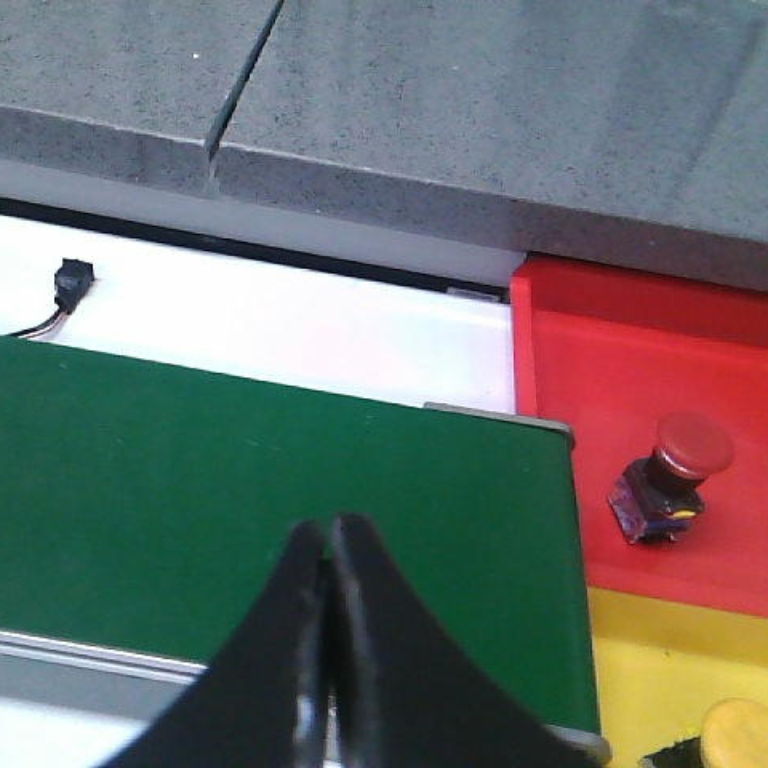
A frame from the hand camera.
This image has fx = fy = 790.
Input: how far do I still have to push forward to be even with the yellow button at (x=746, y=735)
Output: 0.134 meters
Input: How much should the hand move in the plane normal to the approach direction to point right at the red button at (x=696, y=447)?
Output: right: 0.181 meters; down: 0.106 meters
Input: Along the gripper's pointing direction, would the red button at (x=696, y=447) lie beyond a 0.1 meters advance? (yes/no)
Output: yes
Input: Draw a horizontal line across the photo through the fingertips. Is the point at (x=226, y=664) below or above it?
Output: below
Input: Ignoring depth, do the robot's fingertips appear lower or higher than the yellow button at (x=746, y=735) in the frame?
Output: higher
